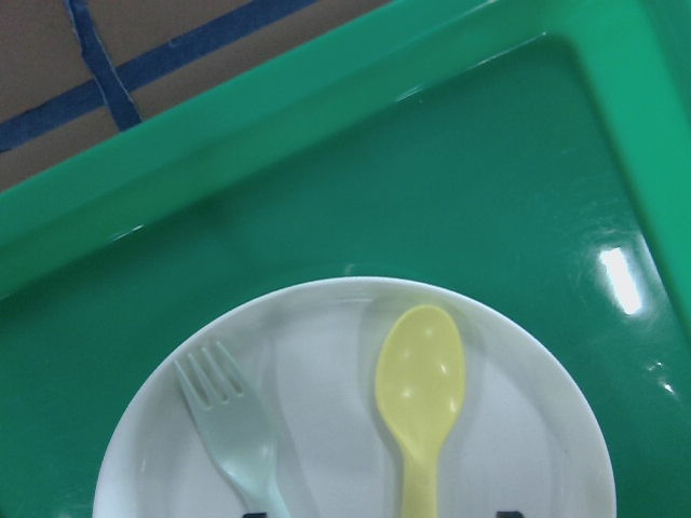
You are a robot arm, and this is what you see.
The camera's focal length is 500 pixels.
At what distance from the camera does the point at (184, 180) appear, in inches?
Roughly 6.5 in.

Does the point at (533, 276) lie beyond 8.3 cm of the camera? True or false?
true

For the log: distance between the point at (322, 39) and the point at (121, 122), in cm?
I'd say 8.1 cm.

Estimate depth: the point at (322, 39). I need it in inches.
I'd estimate 5.8 in.

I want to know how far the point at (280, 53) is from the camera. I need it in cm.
18.0 cm.

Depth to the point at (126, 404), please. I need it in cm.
Roughly 18.8 cm.

